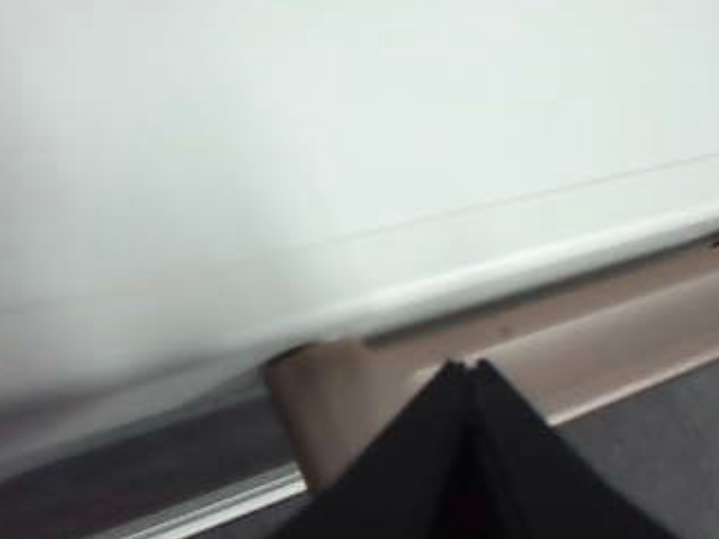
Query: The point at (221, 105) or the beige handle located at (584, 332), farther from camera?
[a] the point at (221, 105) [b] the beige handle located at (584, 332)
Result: b
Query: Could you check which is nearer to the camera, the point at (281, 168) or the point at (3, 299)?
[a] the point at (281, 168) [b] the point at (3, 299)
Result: b
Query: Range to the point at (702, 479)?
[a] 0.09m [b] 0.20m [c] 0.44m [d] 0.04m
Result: c
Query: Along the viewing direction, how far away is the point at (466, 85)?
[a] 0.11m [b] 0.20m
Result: b
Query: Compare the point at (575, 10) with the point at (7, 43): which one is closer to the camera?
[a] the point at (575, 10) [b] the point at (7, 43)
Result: b
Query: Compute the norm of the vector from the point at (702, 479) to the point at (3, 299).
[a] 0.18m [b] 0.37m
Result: b
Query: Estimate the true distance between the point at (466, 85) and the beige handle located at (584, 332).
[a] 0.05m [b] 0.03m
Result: a
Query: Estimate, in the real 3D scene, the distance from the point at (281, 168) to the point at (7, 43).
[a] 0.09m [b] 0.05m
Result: b
